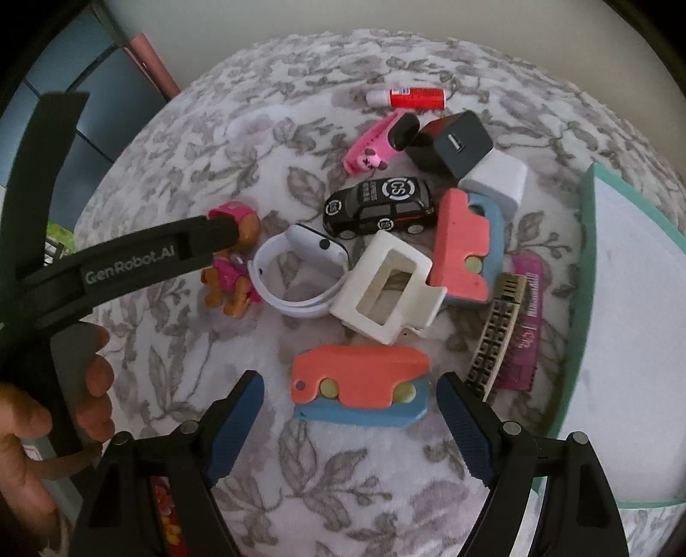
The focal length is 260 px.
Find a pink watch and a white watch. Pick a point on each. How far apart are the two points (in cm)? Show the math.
Pink watch: pixel (389, 136), depth ≈ 14.2 cm
White watch: pixel (315, 248), depth ≈ 13.6 cm
Difference across the image ≈ 8.8 cm
Depth difference = 14.2 - 13.6 = 0.6 cm
Total distance = sqrt(difference across the image^2 + depth difference^2) = sqrt(8.8^2 + 0.6^2) = 8.8 cm
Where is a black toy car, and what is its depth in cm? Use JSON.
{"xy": [382, 204], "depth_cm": 14.2}
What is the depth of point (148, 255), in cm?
7.5
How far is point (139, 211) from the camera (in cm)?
25.0
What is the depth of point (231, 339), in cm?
16.5
